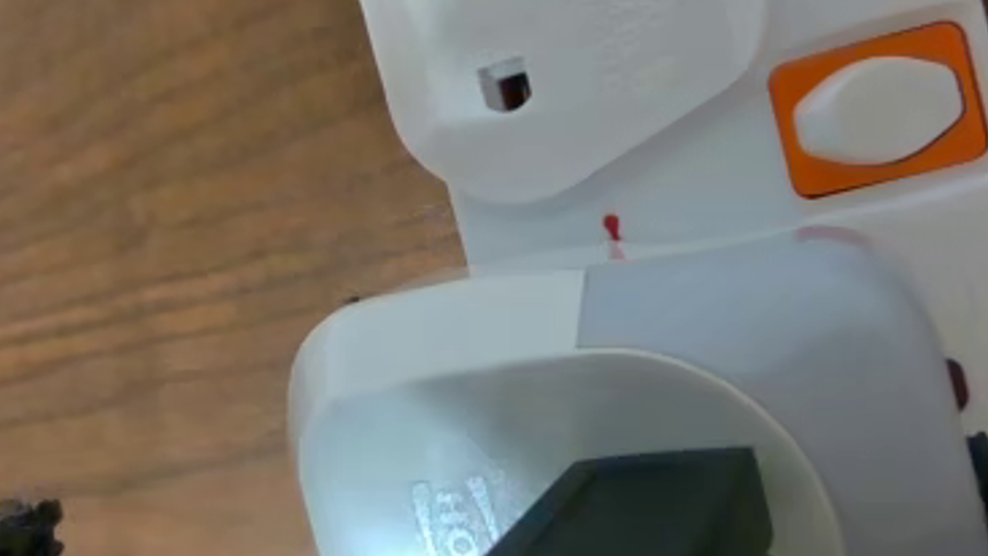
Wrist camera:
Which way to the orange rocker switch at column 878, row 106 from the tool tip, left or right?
Right.
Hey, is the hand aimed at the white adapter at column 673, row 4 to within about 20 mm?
No.
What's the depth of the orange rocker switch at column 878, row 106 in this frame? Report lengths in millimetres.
95 mm.
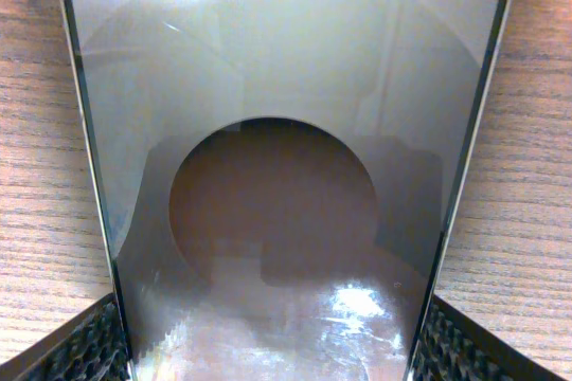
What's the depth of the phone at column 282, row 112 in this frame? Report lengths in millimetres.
69 mm.
